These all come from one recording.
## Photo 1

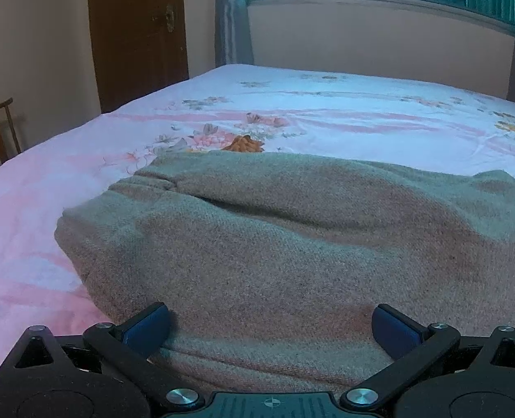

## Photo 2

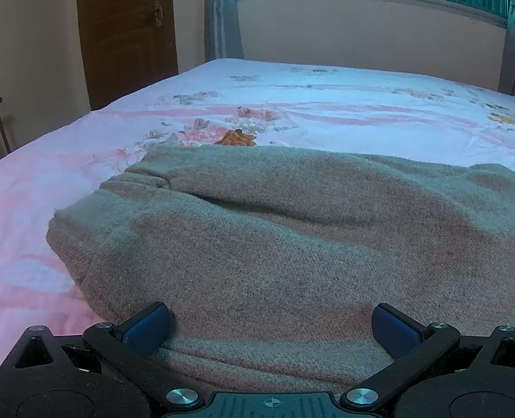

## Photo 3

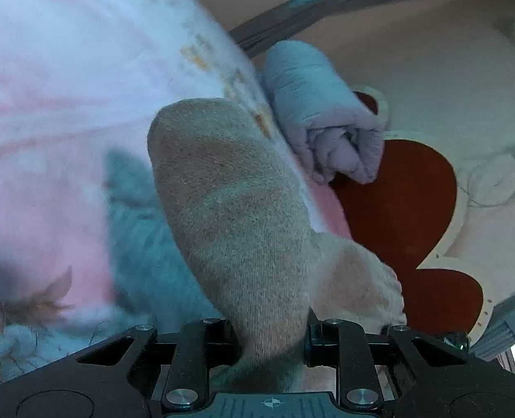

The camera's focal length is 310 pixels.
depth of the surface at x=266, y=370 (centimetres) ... 11
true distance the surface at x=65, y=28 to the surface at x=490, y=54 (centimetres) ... 201
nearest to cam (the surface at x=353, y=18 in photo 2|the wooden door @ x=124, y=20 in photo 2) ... surface at x=353, y=18 in photo 2
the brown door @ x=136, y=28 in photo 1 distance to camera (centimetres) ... 169
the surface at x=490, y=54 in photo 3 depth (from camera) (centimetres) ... 125
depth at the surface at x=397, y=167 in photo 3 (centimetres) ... 129
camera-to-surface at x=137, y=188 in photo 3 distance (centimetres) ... 23
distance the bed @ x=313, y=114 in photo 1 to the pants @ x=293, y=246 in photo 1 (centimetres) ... 39
